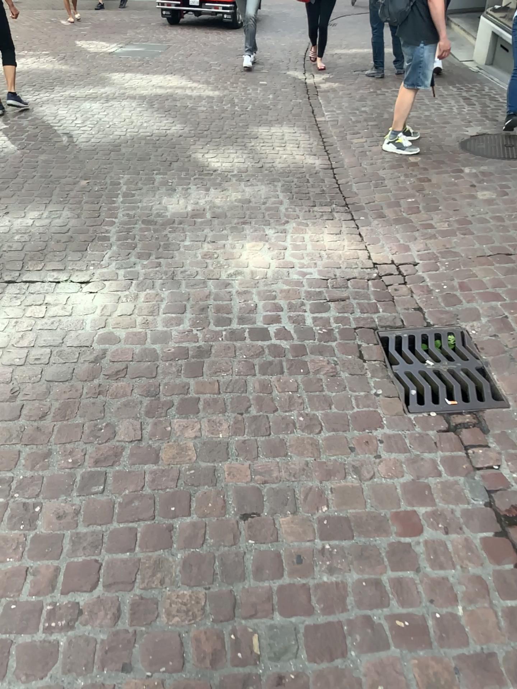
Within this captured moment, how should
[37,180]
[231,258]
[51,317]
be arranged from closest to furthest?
[51,317], [231,258], [37,180]

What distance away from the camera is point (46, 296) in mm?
2631

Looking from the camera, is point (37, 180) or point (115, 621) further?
point (37, 180)

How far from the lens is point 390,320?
256 centimetres

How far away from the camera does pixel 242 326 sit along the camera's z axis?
8.13 ft

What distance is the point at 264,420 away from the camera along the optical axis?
2.02 metres

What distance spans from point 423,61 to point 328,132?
1.13 m

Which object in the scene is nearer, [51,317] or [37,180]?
[51,317]

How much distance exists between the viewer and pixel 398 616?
1.44 metres

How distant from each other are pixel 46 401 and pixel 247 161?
2747 mm

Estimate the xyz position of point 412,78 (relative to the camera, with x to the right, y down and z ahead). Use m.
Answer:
(1.06, -1.78, 3.92)

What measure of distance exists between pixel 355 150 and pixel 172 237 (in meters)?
2.00

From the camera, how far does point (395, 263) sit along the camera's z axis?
2957 mm

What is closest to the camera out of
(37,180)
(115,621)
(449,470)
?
(115,621)

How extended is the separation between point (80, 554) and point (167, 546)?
0.23 meters

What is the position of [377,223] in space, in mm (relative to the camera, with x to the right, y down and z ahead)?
(702, -667, 3354)

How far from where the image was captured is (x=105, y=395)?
6.87ft

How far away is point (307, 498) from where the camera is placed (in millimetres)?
1741

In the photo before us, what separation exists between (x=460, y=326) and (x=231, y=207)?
1.64m

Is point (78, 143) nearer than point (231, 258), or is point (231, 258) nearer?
point (231, 258)

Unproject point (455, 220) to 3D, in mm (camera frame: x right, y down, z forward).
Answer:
(1148, -676, 3322)

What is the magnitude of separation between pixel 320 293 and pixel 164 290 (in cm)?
74

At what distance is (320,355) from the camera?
2.34 meters
